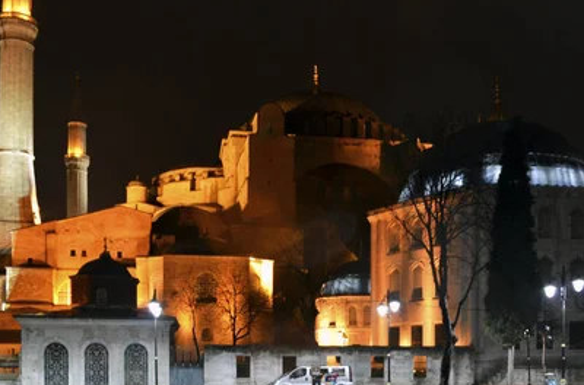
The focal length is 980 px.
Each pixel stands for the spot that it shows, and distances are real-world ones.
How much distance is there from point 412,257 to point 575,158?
939cm

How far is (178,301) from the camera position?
200 ft

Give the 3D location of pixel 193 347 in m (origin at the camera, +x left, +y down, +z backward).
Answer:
(6.10, 9.64, -60.76)

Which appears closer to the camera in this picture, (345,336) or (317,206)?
(345,336)

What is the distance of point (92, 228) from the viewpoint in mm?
68011

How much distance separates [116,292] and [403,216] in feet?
53.2

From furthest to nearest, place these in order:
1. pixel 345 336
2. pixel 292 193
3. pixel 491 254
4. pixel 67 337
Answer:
pixel 292 193
pixel 345 336
pixel 491 254
pixel 67 337

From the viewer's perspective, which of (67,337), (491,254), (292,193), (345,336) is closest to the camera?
(67,337)

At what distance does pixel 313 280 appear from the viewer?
68.8m

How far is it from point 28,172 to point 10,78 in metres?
6.69

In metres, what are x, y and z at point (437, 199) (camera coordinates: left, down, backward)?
(-5.58, 0.25, -37.38)

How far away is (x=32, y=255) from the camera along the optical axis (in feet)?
219

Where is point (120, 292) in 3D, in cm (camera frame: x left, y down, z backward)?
(926, 540, -5306)

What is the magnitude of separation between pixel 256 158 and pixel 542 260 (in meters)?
33.4

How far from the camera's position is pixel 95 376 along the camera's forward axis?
32.4 meters

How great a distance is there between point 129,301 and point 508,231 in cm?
2207

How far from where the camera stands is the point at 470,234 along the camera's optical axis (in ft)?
147

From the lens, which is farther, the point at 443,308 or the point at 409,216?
the point at 409,216

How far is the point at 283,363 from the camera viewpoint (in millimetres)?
34350

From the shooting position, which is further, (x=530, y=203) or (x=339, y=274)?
(x=339, y=274)

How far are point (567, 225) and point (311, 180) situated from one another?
3326 cm

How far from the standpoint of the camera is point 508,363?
40606 millimetres

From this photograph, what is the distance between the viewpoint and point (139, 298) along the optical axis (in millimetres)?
63558
